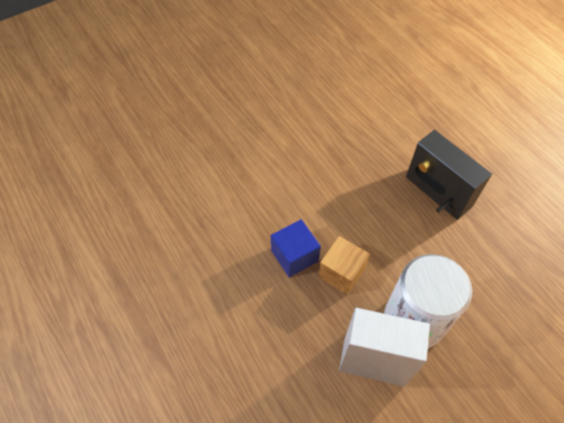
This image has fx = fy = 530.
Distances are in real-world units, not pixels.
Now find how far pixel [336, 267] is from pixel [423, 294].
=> approx. 12 centimeters
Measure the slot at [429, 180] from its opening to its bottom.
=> approx. 1 centimeter
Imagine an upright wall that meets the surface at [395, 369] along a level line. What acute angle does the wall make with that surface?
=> approx. 0°
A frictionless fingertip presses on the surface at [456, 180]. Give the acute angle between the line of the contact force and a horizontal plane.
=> approx. 1°
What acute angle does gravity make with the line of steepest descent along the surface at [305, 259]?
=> approx. 1°
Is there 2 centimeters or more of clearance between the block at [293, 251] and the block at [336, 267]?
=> no
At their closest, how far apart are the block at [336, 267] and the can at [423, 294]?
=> approx. 5 centimeters
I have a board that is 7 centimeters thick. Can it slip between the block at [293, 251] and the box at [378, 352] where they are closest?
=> yes
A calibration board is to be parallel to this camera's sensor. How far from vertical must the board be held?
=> approx. 59°
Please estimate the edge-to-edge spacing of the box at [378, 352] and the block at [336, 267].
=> approx. 6 centimeters
